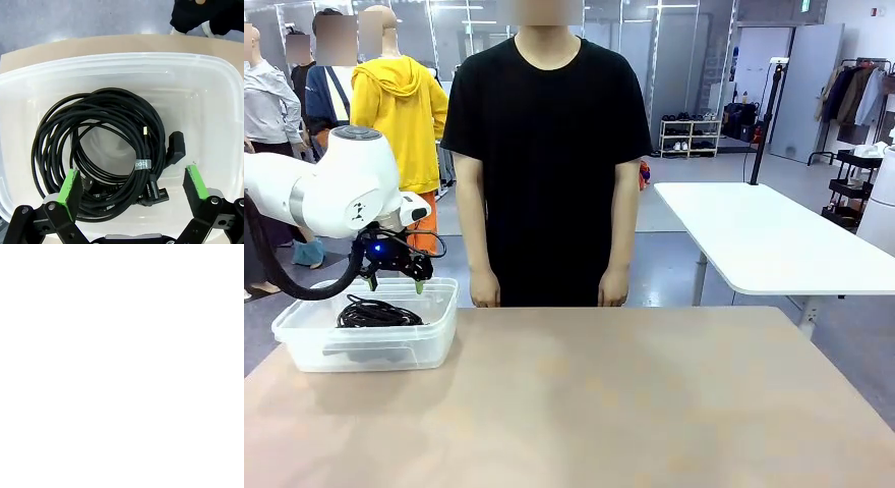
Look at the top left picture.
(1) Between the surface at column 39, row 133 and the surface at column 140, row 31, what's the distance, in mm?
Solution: 1114 millimetres
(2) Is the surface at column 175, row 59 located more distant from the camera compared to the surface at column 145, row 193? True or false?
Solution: false
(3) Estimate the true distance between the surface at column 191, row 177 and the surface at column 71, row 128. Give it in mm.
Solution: 178 millimetres
